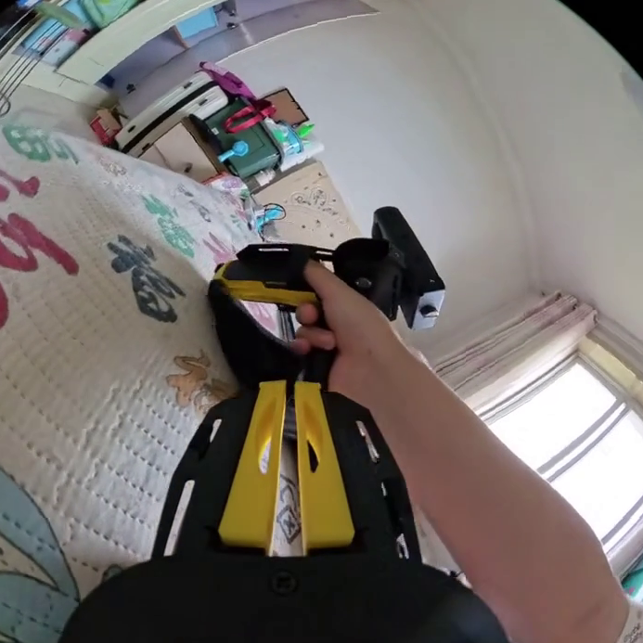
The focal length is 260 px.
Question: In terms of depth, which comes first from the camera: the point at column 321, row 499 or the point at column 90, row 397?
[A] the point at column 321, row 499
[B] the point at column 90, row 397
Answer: [A] the point at column 321, row 499

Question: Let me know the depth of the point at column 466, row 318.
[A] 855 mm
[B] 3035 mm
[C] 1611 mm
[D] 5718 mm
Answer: [B] 3035 mm

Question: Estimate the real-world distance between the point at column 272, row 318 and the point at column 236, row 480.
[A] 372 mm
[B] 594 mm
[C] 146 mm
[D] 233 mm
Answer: [B] 594 mm

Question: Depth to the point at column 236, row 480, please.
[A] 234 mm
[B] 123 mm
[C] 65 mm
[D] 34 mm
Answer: [C] 65 mm

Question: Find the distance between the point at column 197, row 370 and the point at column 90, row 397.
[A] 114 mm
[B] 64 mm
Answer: [A] 114 mm

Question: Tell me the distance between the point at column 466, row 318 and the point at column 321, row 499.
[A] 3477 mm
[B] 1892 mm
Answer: [A] 3477 mm

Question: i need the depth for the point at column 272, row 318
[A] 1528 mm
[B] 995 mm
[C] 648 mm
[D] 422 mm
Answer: [C] 648 mm

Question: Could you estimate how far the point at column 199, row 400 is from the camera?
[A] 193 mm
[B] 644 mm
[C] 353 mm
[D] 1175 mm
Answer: [A] 193 mm

